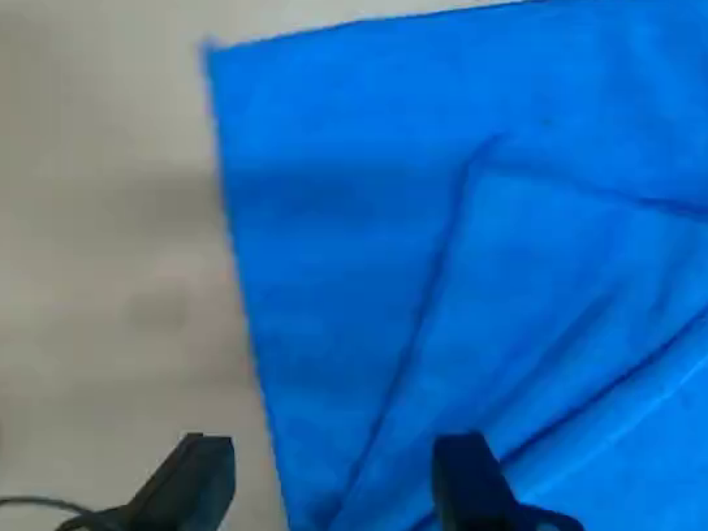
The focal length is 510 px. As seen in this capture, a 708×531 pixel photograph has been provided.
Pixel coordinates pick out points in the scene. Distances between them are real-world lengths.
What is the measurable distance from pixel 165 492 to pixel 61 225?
190 mm

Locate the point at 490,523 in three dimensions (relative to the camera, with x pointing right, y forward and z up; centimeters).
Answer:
(2.7, 9.7, -5.2)

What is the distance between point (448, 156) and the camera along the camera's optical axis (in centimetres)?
23.1

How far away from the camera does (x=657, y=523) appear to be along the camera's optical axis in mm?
285

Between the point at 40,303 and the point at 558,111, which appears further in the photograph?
the point at 40,303

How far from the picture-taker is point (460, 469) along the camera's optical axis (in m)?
0.115

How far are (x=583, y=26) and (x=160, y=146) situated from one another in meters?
0.196

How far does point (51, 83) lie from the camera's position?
23.2 cm

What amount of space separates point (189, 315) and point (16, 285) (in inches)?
3.48

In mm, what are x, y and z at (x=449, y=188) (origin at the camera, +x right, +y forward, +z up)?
(45, 235, 36)

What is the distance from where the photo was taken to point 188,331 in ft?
0.867

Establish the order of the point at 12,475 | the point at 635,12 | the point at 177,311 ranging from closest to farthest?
the point at 635,12 → the point at 177,311 → the point at 12,475

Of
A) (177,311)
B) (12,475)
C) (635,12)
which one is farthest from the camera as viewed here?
(12,475)

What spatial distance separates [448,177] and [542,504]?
0.196 metres

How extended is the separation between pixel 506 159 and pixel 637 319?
0.353 ft

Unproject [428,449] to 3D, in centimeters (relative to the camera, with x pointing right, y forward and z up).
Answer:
(4.1, 27.2, -10.2)

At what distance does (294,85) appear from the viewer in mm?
225

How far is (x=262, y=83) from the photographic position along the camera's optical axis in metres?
0.226

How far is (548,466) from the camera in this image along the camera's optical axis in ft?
0.899

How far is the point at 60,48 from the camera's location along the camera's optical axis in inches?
8.96

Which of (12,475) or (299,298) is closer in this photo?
(299,298)

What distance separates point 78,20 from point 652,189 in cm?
26.9

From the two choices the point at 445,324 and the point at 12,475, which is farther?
the point at 12,475
